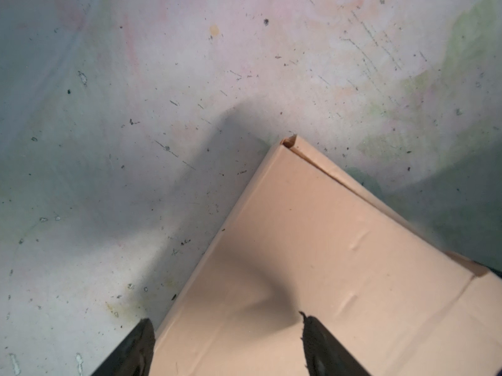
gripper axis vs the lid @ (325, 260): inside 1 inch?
No

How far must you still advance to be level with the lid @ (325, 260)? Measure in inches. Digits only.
0.6

